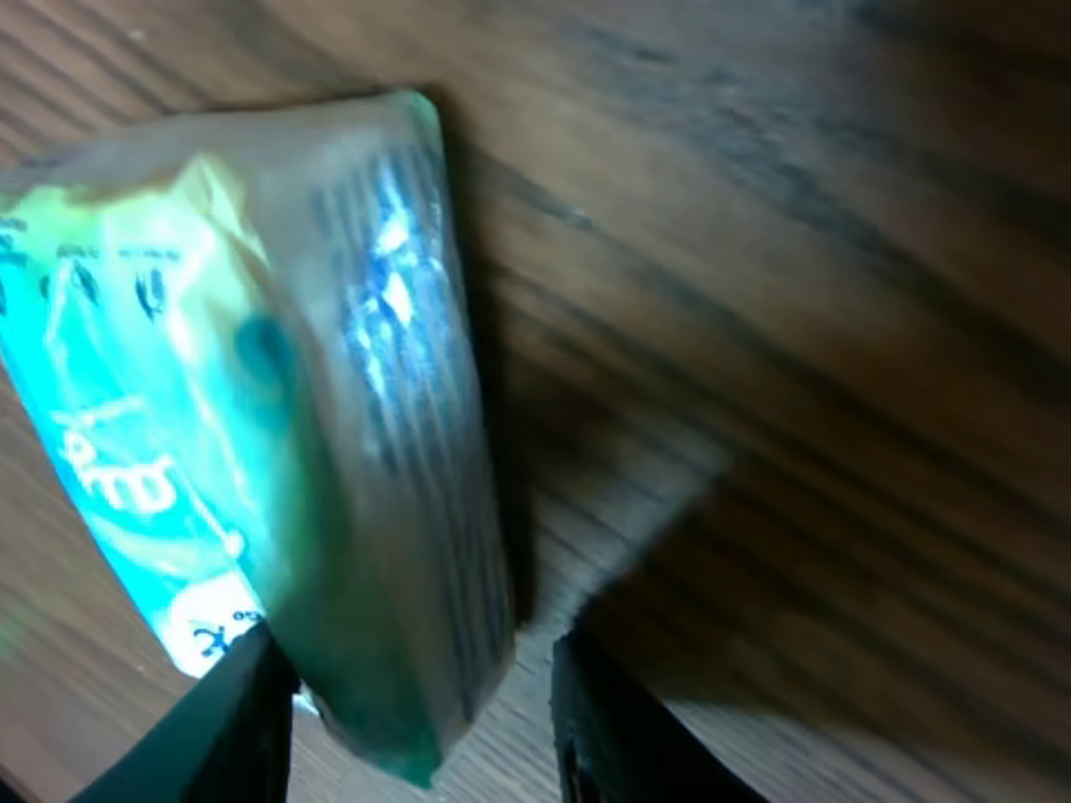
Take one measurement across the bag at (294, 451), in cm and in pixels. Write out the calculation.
Physical span ≈ 4.7 cm
Edges: (64, 487), (481, 422)
Span in the image = √((481 − 64)² + (487 − 422)²) = 422 px
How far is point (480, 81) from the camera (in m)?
0.068
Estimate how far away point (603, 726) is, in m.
0.070
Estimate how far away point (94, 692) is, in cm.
20.1
